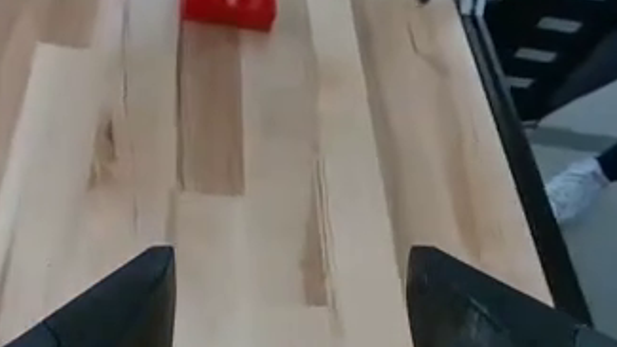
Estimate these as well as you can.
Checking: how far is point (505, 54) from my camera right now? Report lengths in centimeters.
Approximately 69.0 centimeters.
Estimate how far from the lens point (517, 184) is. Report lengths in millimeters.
It's 421 millimeters away.
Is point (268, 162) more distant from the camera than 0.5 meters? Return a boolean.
False
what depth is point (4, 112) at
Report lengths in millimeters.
Its depth is about 336 millimeters.
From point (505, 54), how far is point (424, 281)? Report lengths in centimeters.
Just about 63.9 centimeters.
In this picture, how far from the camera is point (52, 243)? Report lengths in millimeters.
The depth is 301 millimeters.
